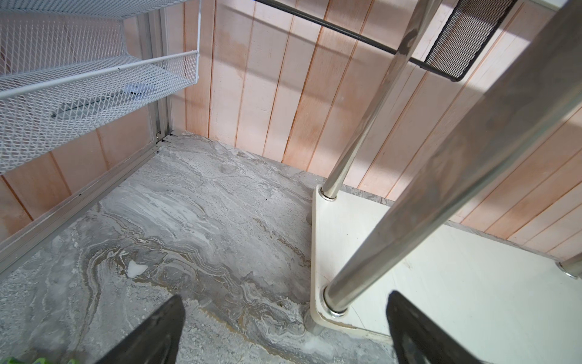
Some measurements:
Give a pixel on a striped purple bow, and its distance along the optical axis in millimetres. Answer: No striped purple bow in this image
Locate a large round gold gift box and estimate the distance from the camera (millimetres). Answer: Not in the image
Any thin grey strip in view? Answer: Yes
